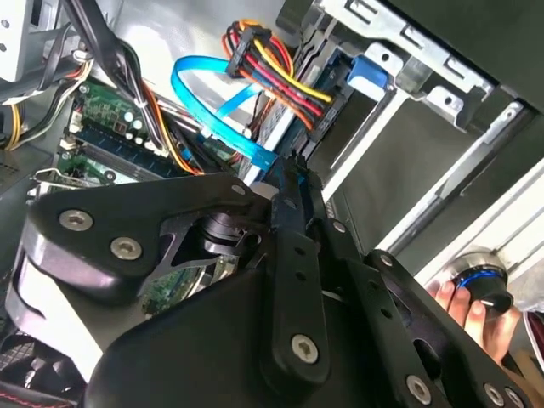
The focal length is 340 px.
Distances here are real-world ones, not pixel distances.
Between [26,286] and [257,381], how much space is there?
2.01 inches

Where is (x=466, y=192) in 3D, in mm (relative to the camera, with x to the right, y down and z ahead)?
(91, -5, 156)

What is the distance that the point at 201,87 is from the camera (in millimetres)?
304

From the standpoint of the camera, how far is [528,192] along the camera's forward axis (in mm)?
356

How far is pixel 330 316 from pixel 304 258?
0.62 inches

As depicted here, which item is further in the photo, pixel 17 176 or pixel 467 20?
pixel 17 176

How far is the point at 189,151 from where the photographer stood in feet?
0.92

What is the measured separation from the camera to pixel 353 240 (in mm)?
120

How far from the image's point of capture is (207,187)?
0.10 metres

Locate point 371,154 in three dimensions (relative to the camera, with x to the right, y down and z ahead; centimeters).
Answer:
(8.8, -4.2, 29.6)

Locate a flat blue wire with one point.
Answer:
(209, 116)

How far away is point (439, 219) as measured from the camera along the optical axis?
0.17 metres

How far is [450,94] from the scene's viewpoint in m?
0.15

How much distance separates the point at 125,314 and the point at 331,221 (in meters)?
0.08

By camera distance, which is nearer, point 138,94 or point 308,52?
point 308,52

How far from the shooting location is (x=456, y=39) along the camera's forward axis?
0.404 feet

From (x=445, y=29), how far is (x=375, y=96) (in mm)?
35

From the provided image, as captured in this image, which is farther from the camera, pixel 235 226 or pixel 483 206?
pixel 483 206
